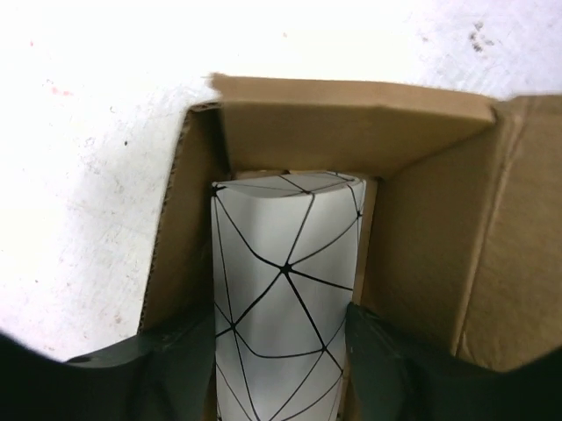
(1) Estimate, in the real 3D scene, the distance from the spot at (29, 286) to the spot at (255, 232). In centimeters, please. A rough figure will do.
Solution: about 14 centimetres
(2) Depth order question: does the spot at (29, 286) come after the spot at (142, 133) going away from the camera?
Solution: yes
(3) How far back from the lens is the spot at (255, 232)? In centimeters, please. A rough figure will do.
Solution: about 10 centimetres
(4) Tell me how far into the scene the spot at (111, 21) sits, measured from the camera. In centimeters, please. A rough figure will do.
Solution: about 12 centimetres
(5) Between the spot at (278, 353) and the spot at (116, 299), what's closest to the camera?
Solution: the spot at (278, 353)
(6) Has the spot at (374, 407) got more than 20 centimetres of space between it and the camera?
Solution: no
